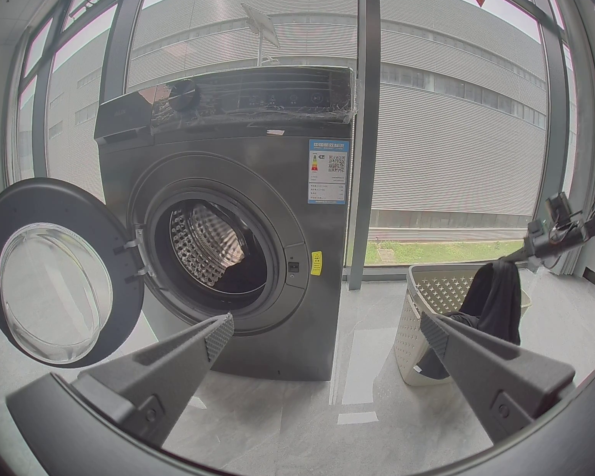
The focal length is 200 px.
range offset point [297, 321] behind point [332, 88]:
20.6 cm.
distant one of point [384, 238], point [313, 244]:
Point [384, 238].
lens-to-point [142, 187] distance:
37.4 cm.
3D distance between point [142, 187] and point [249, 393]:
66.3 cm.
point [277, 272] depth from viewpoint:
42.4 cm.
